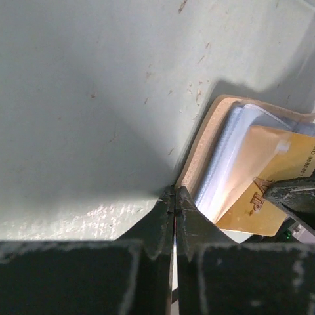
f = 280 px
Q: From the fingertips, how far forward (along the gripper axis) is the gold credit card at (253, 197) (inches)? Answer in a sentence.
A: Projected onto the approach axis, the distance from the fingertips to the gold credit card at (253, 197) comes to 0.9 in.
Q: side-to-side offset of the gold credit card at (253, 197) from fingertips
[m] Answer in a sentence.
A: In the left-right direction, the gold credit card at (253, 197) is displaced from the claw by 0.053 m to the right.
